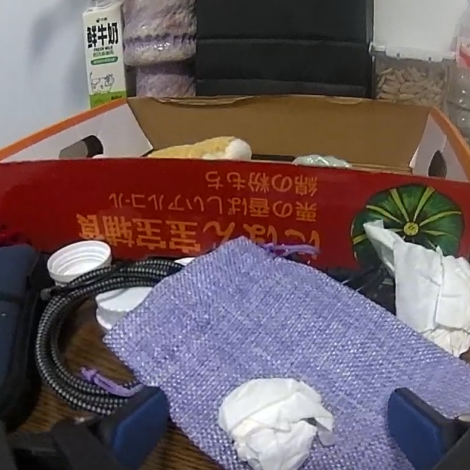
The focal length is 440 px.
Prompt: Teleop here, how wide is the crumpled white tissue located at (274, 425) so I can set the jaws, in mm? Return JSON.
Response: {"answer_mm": 37}

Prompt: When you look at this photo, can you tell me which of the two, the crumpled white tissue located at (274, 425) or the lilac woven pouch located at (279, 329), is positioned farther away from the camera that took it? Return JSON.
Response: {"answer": "lilac woven pouch"}

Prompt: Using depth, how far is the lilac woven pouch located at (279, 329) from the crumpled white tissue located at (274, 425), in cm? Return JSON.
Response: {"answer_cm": 5.0}

